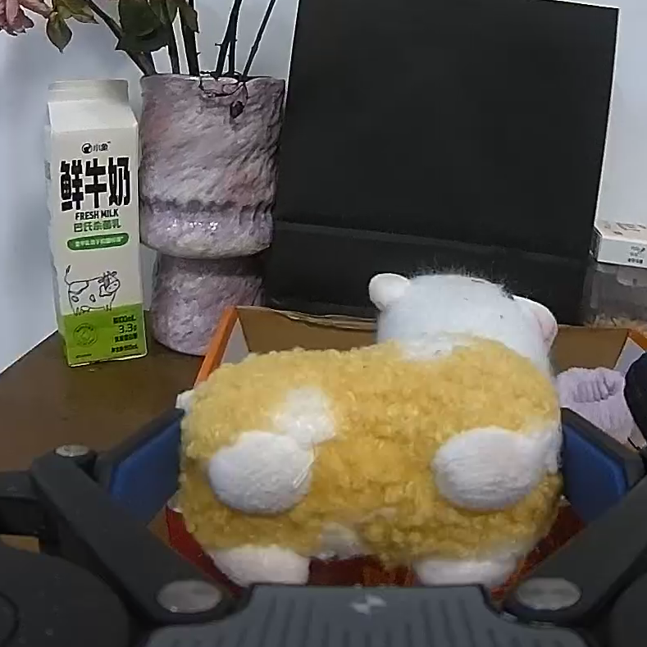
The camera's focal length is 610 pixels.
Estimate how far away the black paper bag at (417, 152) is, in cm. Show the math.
Actual span: about 24.9 cm
Edges: (281, 138), (600, 173)
Span in the image = sqrt((600 - 281)^2 + (173 - 138)^2) = 321 px
Distance = focal length * actual span / span in the image = 610 * 24.9 / 321 = 47.3 cm
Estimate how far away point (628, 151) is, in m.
0.554
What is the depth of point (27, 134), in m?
0.596
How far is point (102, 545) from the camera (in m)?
0.068
